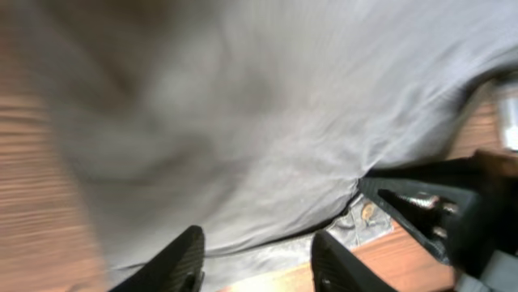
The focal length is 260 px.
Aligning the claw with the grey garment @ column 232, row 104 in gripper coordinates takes 1.6 centimetres to the left and 2.3 centimetres up.
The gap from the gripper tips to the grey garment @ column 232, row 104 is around 9.4 centimetres.
